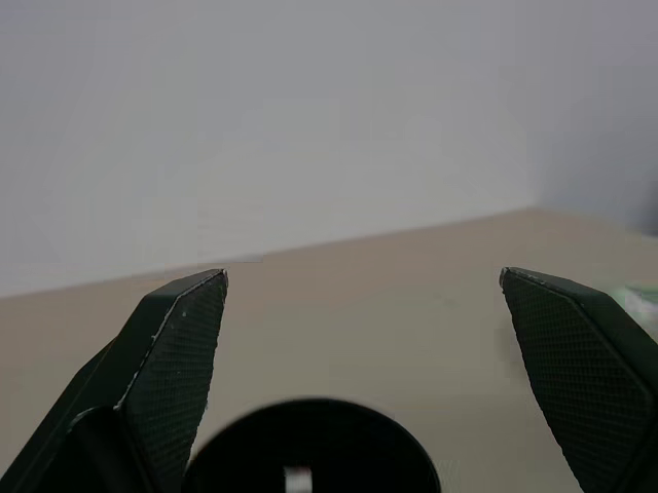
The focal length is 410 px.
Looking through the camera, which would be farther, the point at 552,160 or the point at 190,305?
the point at 552,160

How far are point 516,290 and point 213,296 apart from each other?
0.236 feet

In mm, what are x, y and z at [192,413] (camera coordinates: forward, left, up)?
(80, 27, -33)

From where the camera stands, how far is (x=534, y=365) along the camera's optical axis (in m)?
0.09

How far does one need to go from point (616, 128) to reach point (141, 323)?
107.2 cm

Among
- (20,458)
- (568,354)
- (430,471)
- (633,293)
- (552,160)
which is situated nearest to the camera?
(20,458)

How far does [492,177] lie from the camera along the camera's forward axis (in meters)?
0.82

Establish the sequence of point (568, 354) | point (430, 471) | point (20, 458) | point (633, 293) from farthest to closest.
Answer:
point (633, 293) > point (430, 471) > point (568, 354) > point (20, 458)

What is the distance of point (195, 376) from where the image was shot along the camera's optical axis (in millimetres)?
82

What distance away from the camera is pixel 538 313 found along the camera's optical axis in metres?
0.09

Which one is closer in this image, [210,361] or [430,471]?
[210,361]

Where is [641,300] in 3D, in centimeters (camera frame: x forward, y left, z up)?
(40.9, -31.9, -5.3)

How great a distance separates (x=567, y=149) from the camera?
0.85 metres

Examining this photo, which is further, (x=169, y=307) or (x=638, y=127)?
(x=638, y=127)

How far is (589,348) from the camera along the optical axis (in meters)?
0.07

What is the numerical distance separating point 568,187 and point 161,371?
996 millimetres

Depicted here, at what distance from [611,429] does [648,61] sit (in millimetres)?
1084

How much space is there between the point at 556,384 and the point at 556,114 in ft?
2.97

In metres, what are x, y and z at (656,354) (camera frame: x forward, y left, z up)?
(0.062, -0.051, -0.017)

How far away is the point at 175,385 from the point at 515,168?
88.3cm

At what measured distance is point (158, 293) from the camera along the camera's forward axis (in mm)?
77

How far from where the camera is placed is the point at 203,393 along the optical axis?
0.09 metres

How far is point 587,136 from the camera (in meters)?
0.85
